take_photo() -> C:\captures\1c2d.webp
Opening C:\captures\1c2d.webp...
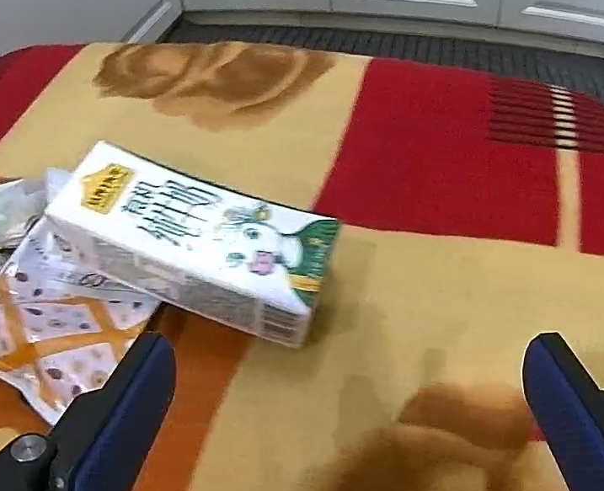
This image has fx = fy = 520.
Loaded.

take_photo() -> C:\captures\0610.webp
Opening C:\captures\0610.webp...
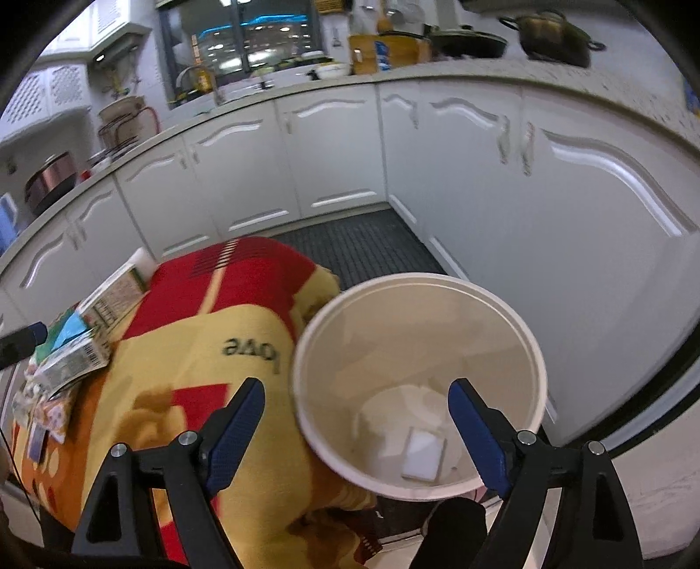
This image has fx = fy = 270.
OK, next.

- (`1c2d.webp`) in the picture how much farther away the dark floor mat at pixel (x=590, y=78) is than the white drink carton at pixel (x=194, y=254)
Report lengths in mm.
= 941
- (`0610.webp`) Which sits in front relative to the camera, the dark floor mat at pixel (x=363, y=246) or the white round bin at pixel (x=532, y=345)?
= white round bin
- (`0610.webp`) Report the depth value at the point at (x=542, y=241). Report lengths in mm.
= 414
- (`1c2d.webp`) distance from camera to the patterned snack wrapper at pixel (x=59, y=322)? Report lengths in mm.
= 200
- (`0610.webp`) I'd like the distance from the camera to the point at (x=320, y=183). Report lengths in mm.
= 1234
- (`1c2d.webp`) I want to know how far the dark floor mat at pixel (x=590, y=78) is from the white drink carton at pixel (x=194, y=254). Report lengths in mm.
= 1292
